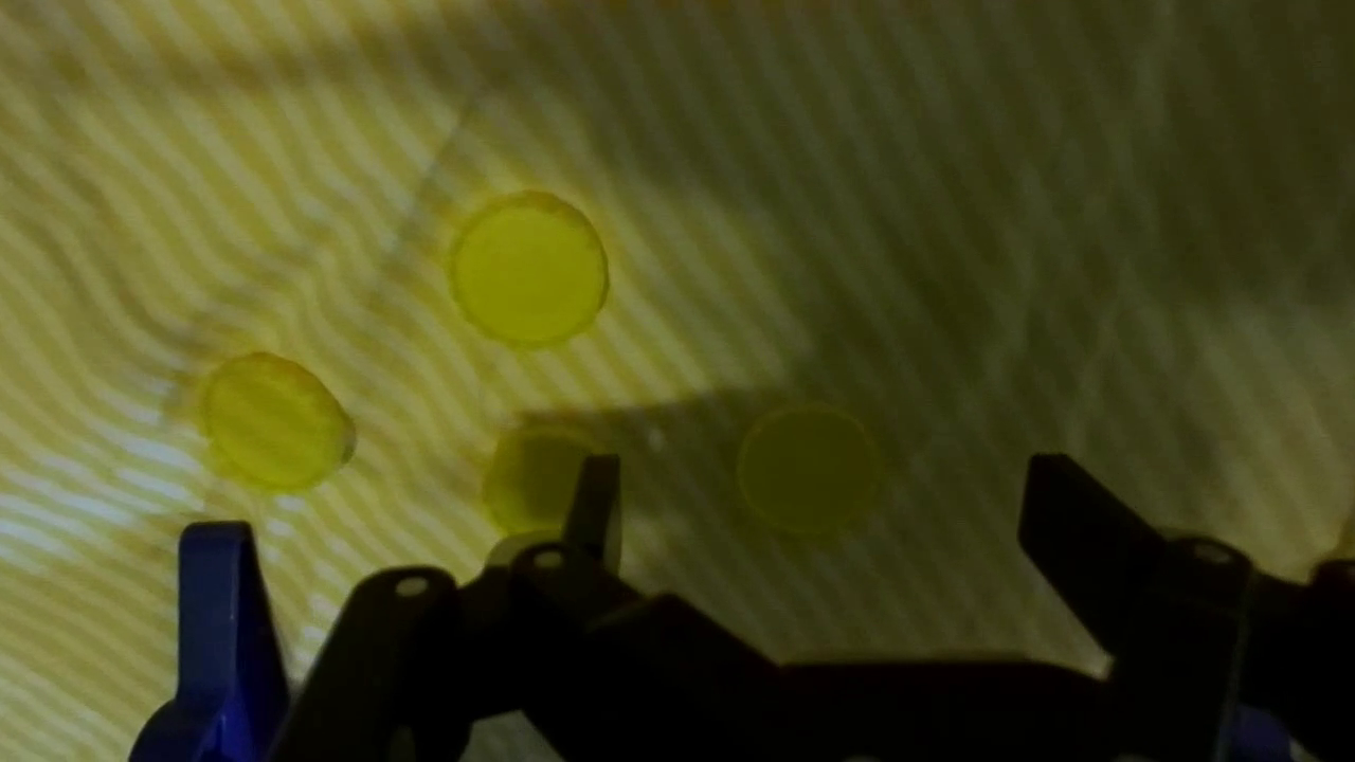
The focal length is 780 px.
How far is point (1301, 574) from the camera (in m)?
0.18
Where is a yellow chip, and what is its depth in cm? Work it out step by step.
Location: (529, 257)
Edges: (451, 285), (604, 254)
Apparent span = √((604 − 451)² + (285 − 254)²) = 156 px
Physical span ≈ 3.2 cm
Distance from the camera = focal length × physical span ÷ apparent span = 780 × 3.2 ÷ 156 = 16.0 cm
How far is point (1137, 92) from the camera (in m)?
0.14
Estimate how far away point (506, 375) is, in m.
0.17
